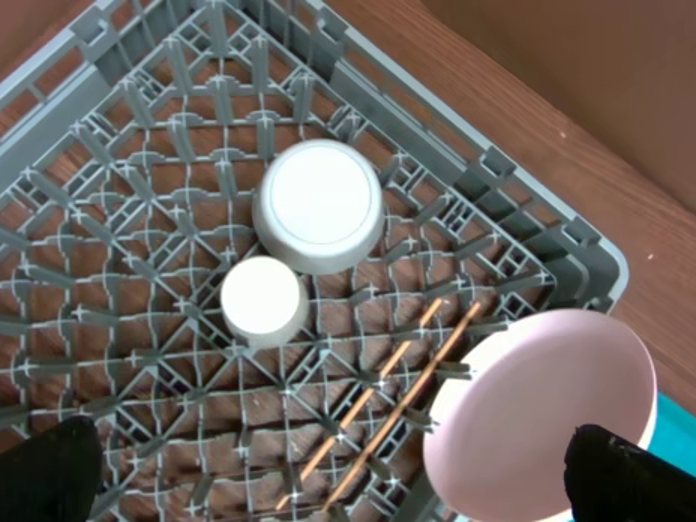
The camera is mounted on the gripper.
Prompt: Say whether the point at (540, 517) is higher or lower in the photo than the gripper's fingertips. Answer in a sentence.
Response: In the photo, the point at (540, 517) appears lower than the gripper's fingertips.

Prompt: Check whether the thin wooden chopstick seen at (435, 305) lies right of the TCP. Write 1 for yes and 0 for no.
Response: 1

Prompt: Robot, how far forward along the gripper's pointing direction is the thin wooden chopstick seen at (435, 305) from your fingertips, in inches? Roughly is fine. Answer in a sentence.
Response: Measured along the approach axis, the fingertips are short of the thin wooden chopstick seen at (435, 305) by 13 inches.

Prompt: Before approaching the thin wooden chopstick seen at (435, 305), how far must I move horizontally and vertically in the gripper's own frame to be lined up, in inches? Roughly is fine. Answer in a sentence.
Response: To center the thin wooden chopstick seen at (435, 305) on the tool axis, the gripper moves 4 inches to the right and 7 inches down.

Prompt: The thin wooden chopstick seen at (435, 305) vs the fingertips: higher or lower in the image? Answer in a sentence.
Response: The thin wooden chopstick seen at (435, 305) is higher in the image.

